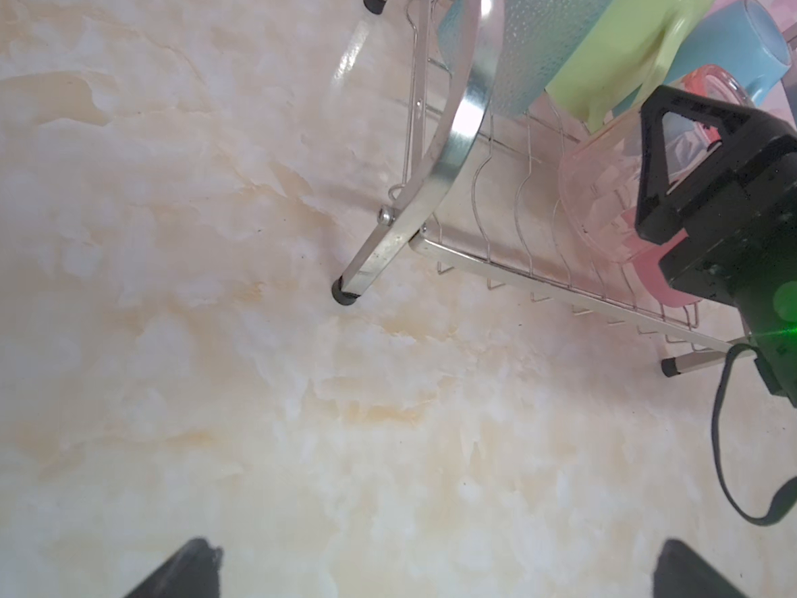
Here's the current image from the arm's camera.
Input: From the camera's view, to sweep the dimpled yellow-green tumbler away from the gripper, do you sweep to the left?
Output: no
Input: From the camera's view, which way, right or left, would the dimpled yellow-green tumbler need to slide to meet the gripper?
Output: left
